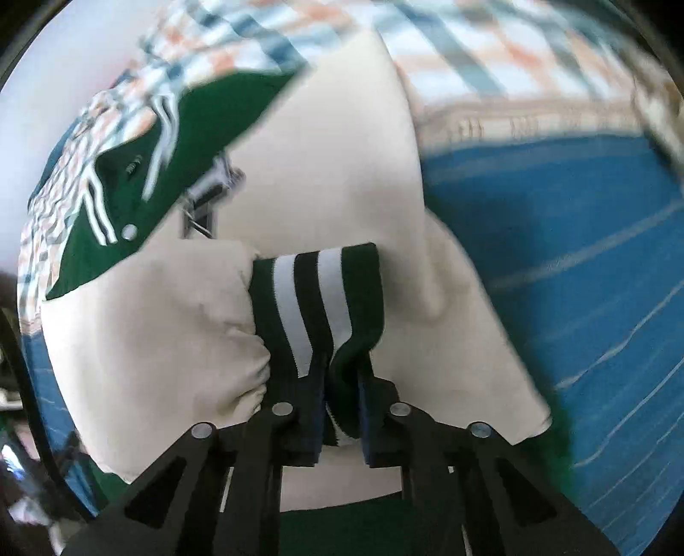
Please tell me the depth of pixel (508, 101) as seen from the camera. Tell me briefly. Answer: The photo places pixel (508, 101) at a depth of 11.7 centimetres.
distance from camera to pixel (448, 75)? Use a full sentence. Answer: From where the picture was taken, pixel (448, 75) is about 12.7 centimetres away.
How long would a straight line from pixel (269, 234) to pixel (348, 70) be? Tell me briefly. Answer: distance from pixel (269, 234) to pixel (348, 70) is roughly 13.5 centimetres
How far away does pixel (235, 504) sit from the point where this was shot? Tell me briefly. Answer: In camera coordinates, pixel (235, 504) has a depth of 4.1 centimetres.
